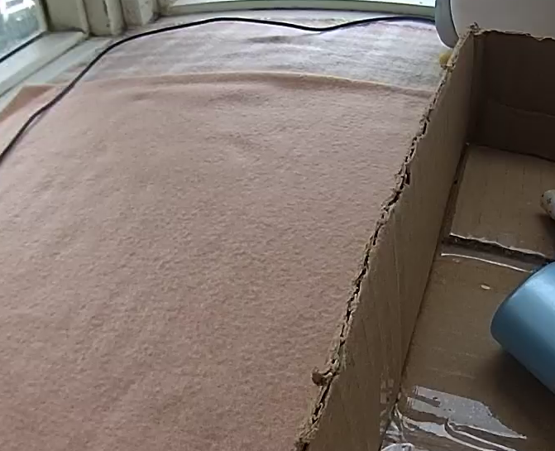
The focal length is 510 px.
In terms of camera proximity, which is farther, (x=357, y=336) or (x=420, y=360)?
(x=420, y=360)

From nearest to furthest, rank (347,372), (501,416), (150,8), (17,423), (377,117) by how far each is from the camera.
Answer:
(347,372), (501,416), (17,423), (377,117), (150,8)

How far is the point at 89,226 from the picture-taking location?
248 mm

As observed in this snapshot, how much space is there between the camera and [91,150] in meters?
0.311

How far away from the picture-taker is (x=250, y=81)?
347mm

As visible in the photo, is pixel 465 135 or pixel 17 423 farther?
pixel 465 135

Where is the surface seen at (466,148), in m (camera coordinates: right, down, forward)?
(0.088, -0.040, 0.232)

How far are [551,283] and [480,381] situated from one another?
3.7 cm

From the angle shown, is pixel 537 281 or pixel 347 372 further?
pixel 537 281

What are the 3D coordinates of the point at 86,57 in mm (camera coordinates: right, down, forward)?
(-197, -179, 479)

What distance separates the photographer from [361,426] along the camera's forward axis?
10.6 centimetres

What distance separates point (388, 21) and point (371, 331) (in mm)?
395

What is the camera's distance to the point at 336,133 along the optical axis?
0.900ft

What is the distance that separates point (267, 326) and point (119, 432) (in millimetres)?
64

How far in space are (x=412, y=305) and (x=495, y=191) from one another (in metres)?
0.087

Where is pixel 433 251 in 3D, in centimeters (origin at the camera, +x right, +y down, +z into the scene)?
(5.5, 0.9, 17.6)

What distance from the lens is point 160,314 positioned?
0.633ft

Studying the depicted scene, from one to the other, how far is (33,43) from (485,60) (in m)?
0.479

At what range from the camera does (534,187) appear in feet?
0.676

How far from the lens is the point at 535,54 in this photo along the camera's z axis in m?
0.198

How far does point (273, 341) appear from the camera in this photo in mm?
172

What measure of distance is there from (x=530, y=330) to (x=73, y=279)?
18.8 cm

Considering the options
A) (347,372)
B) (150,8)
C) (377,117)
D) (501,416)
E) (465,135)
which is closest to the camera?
(347,372)
